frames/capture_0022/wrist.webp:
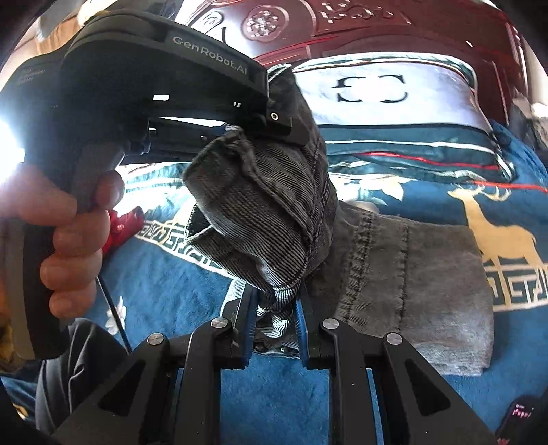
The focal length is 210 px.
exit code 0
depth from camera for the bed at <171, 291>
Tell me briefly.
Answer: I'd estimate 29.1 centimetres.
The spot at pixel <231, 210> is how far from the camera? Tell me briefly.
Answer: The depth is 8.7 centimetres.
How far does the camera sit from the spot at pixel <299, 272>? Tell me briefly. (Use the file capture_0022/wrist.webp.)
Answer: I'd say 10.4 centimetres.
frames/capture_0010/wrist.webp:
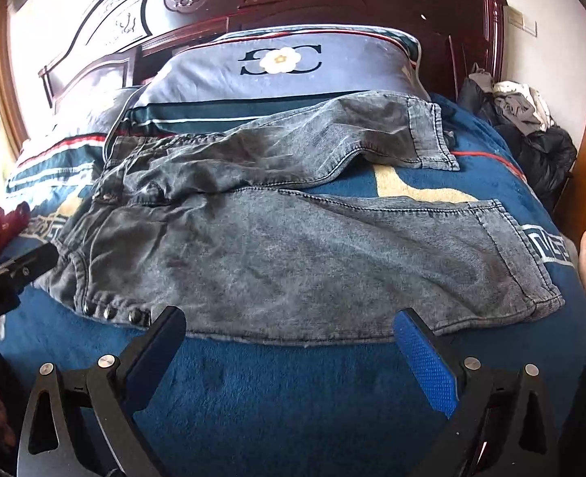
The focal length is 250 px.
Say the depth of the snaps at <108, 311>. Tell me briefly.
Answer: That's 16.9 centimetres.
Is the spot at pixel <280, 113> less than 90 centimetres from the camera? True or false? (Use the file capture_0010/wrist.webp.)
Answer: True.
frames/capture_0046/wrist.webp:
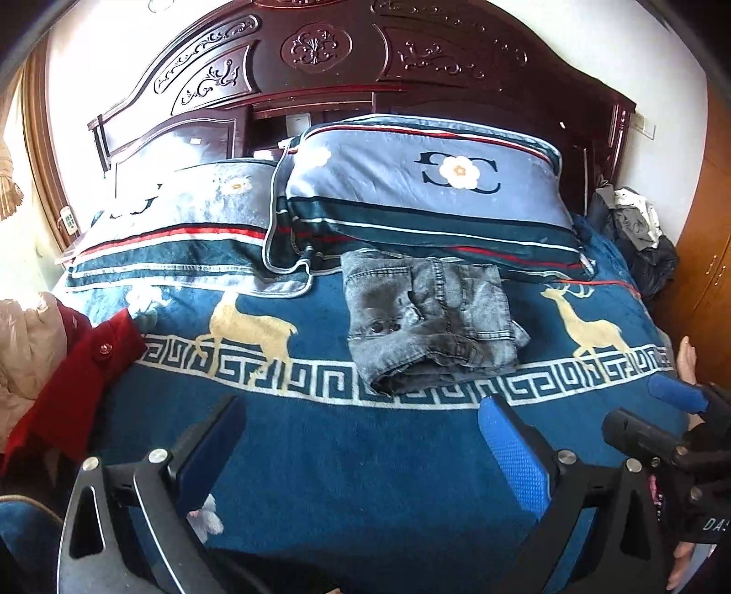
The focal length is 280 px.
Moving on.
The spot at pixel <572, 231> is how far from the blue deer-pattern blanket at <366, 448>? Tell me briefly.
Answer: Approximately 58.8 centimetres.
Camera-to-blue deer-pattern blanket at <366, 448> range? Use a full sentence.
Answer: The camera is 26.9 centimetres from the blue deer-pattern blanket at <366, 448>.
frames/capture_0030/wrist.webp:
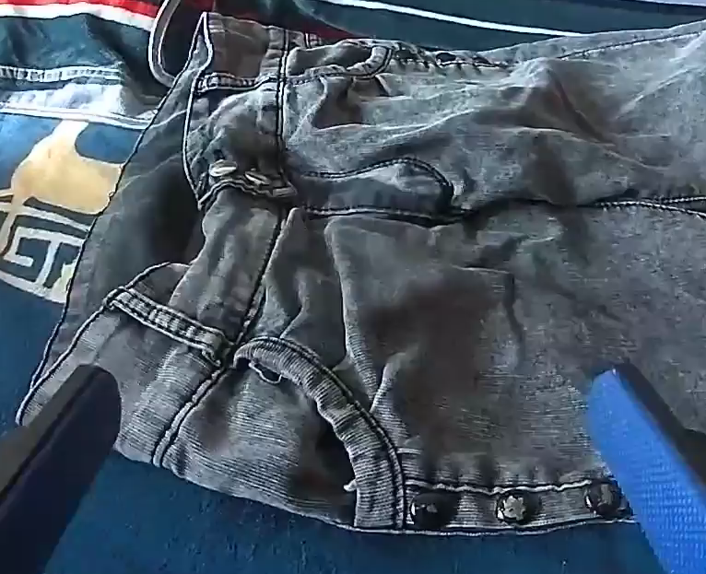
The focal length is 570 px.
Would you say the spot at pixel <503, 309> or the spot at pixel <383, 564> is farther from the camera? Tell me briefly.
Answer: The more distant is the spot at pixel <503, 309>.
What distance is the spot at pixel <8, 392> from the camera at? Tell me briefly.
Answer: 22.4 centimetres, roughly.
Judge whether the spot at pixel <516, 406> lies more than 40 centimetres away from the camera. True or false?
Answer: False.
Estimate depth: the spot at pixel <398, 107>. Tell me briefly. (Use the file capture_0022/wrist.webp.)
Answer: The depth is 32.6 centimetres.
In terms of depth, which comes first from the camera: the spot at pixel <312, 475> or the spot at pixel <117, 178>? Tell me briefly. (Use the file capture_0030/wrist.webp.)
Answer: I'd say the spot at pixel <312, 475>.
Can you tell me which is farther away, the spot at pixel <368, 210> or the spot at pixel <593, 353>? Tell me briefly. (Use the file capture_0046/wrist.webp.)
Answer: It's the spot at pixel <368, 210>.
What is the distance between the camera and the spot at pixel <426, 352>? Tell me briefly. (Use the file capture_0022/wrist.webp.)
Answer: 12.6 centimetres.
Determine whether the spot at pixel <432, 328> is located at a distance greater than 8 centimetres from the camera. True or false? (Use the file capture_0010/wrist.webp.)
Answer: True.
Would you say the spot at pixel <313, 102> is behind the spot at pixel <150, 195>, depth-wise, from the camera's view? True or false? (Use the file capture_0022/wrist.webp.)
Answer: False.
